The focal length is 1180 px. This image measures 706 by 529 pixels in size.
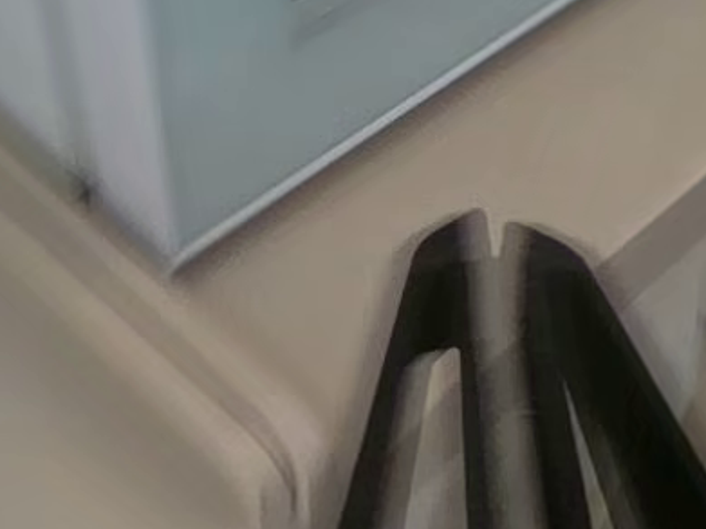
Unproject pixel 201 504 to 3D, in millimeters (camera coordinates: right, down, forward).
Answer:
(-50, 79, 386)

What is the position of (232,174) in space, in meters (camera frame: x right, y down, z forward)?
(-0.044, -0.033, 0.427)

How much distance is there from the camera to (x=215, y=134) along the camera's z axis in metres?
0.41

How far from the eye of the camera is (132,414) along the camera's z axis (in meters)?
0.40

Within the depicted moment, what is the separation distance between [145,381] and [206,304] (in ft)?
0.21

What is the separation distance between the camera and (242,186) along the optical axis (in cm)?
43.8

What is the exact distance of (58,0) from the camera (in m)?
0.37

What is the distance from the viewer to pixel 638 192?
0.49 m

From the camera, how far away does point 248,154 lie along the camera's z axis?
42.8 centimetres

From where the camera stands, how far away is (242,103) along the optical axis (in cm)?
41.0

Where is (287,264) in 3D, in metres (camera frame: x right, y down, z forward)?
(-0.025, 0.000, 0.457)

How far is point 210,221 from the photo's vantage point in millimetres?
433

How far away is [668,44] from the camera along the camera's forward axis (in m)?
0.56
